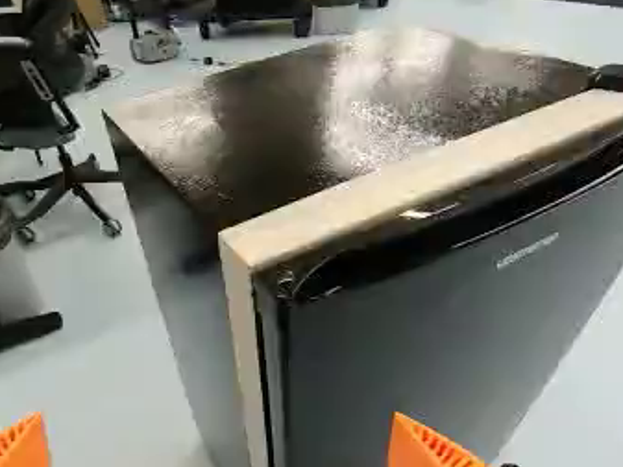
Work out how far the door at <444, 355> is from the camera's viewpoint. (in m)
0.436
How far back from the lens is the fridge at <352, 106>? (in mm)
501
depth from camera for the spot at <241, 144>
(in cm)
43.8
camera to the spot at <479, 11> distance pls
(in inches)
168.1
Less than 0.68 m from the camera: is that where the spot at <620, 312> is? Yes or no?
no
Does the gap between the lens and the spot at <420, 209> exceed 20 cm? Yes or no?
yes
